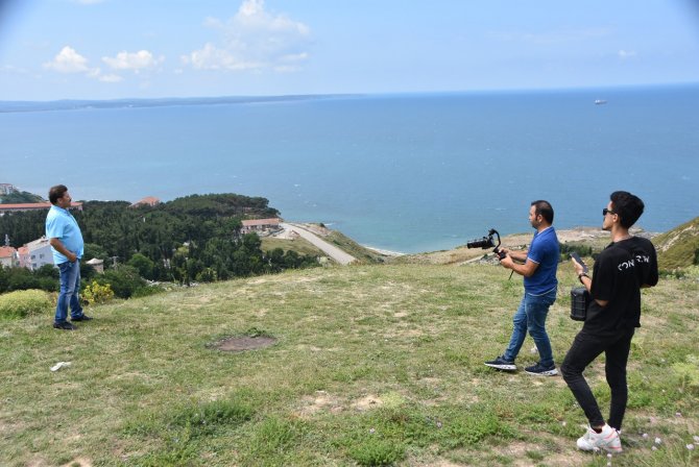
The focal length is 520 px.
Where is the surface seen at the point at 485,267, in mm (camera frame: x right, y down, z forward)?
(4276, 1065, 16469)

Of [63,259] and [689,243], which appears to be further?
[689,243]

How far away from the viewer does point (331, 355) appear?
7.43 metres

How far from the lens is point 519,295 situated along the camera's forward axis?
11.4 m

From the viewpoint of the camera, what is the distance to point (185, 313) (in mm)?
10000

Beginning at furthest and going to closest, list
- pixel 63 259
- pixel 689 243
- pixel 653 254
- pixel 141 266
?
pixel 141 266, pixel 689 243, pixel 63 259, pixel 653 254

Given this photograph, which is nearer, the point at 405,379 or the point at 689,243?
the point at 405,379

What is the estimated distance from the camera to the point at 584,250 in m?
54.3

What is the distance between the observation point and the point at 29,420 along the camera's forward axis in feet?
17.8

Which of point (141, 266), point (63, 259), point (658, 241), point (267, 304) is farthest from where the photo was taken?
point (141, 266)

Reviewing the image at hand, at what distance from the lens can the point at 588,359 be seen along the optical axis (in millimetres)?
4477

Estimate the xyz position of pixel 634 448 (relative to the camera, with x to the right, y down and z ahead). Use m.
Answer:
(2.50, 1.89, 4.59)

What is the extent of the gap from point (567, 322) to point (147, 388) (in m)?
6.94

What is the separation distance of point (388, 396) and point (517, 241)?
201 ft

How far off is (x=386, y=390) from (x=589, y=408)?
7.61 feet

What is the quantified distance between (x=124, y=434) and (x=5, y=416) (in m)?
1.48

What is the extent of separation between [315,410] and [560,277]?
10042mm

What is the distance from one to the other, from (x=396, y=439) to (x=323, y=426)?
760mm

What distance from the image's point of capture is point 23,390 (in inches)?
244

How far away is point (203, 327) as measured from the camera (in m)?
8.93

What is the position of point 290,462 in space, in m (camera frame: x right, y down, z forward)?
(-0.51, 1.98, 4.52)

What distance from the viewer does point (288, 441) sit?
4879mm

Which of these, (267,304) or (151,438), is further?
(267,304)
